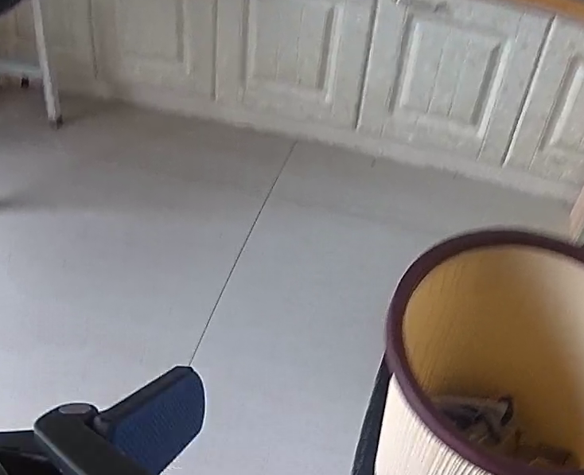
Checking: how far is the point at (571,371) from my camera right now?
54.0 centimetres
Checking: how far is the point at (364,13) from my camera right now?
113.5 centimetres
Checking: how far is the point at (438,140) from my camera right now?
129.1 centimetres
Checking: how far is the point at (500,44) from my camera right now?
108.6 centimetres
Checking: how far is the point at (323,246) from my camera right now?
116.9 centimetres
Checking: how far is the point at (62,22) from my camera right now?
136.3 centimetres
